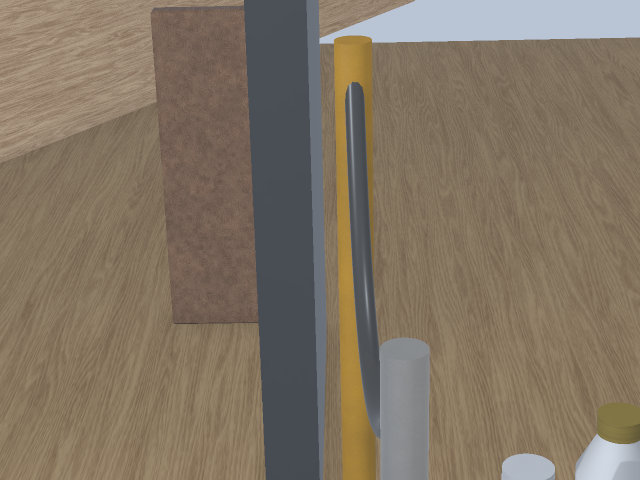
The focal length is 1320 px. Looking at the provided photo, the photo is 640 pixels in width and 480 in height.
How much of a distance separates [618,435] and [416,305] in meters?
2.08

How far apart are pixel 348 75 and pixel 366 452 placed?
0.21 meters

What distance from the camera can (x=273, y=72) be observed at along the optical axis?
1804 millimetres

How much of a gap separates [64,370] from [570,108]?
2.18 m

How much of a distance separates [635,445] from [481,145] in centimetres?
313.7

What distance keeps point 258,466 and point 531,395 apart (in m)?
0.56

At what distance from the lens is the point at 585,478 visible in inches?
33.04

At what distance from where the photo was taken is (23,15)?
3846 mm

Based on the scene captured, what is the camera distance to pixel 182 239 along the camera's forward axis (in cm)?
277.0

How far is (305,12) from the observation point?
5.811 feet

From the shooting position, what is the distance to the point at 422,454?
0.44 m

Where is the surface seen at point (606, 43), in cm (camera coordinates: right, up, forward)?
(109.3, 75.0, 502.6)

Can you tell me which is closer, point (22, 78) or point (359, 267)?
point (359, 267)

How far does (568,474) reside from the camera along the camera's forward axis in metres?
2.27

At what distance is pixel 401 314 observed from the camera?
9.408ft

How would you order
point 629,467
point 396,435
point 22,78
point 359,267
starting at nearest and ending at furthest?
point 396,435, point 359,267, point 629,467, point 22,78

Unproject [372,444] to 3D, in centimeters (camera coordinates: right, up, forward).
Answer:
(2.9, -11.3, 72.6)

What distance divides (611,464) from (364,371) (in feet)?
0.98

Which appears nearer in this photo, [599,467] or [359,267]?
[359,267]

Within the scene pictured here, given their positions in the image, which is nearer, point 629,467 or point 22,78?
point 629,467

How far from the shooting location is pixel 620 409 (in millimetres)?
840

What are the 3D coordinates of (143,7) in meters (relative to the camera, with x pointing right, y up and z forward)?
(-0.574, 0.756, 4.287)

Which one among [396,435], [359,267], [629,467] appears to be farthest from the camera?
[629,467]
